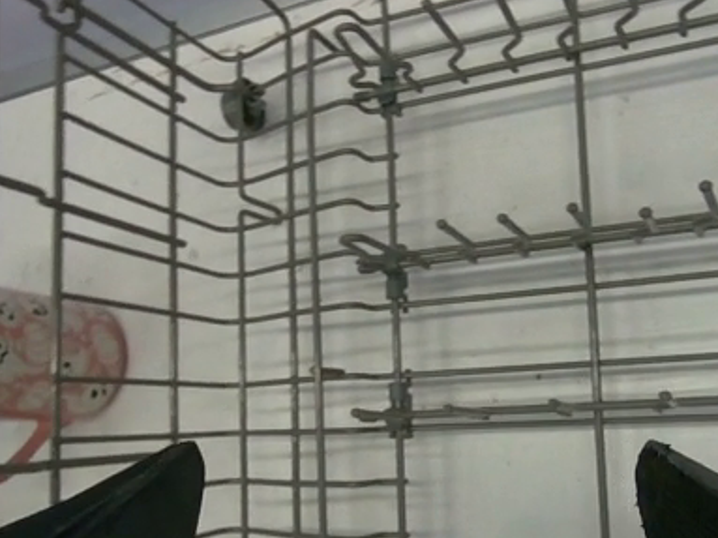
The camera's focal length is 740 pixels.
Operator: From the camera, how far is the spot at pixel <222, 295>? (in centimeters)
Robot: Around 52 cm.
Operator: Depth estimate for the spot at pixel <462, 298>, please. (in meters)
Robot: Around 0.42 m.
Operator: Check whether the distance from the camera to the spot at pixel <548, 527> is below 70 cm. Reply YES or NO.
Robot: YES.
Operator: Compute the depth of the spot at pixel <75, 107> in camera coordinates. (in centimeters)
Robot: Around 62 cm.
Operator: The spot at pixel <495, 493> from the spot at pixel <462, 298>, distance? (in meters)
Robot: Around 0.11 m.
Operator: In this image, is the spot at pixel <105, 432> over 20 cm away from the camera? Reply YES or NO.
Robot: YES.
